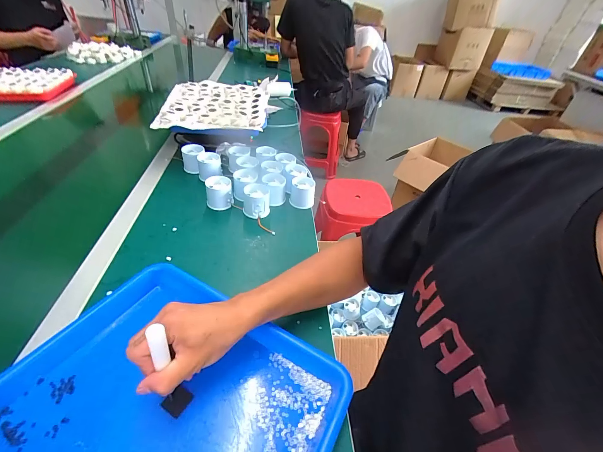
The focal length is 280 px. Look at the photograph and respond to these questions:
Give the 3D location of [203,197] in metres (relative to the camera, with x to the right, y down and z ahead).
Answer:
(-0.216, -0.063, 0.615)

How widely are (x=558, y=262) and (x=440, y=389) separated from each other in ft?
0.443

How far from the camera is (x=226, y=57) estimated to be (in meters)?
1.884

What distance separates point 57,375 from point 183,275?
6.80 inches

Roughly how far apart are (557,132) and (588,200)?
2204 millimetres

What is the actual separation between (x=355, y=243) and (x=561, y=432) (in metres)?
0.279

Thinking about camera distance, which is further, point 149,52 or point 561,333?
point 149,52

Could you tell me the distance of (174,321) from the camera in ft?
0.922

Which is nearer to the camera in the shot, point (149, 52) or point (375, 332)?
point (375, 332)

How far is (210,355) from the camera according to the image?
293mm

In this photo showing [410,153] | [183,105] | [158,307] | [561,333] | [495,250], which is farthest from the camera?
[410,153]

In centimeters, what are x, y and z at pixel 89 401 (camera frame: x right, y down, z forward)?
(-23.3, 19.4, 30.8)

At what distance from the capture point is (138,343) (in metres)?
0.268

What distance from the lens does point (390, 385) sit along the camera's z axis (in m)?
0.299

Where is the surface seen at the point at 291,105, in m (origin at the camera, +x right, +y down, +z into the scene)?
(-0.039, -0.481, 1.110)

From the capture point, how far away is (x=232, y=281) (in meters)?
0.455

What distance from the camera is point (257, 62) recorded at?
5.567 feet

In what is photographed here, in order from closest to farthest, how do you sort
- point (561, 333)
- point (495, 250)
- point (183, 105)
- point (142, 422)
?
point (561, 333)
point (495, 250)
point (142, 422)
point (183, 105)

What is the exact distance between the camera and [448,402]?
0.225m

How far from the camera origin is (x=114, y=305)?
1.248ft

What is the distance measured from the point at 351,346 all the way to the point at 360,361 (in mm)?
41

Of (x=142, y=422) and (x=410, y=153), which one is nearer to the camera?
(x=142, y=422)

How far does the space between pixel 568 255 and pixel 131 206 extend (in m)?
0.646
